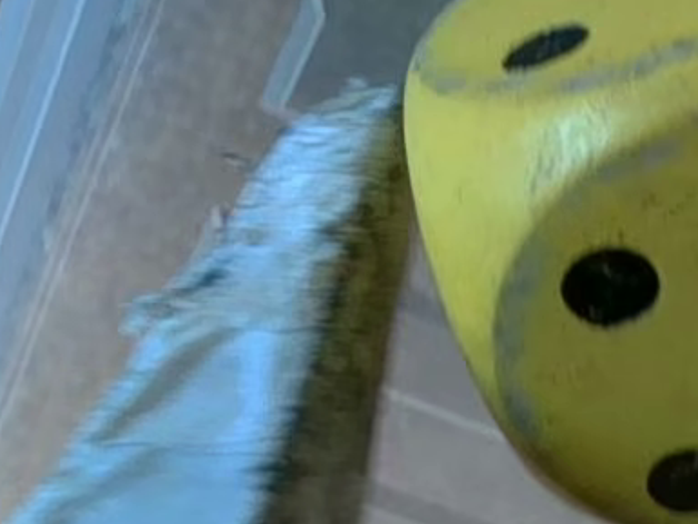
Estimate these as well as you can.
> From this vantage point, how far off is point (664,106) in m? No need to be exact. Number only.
0.08
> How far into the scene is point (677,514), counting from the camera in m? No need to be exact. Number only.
0.10
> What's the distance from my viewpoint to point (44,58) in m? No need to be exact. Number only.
0.15
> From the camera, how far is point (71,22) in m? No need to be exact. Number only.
0.15
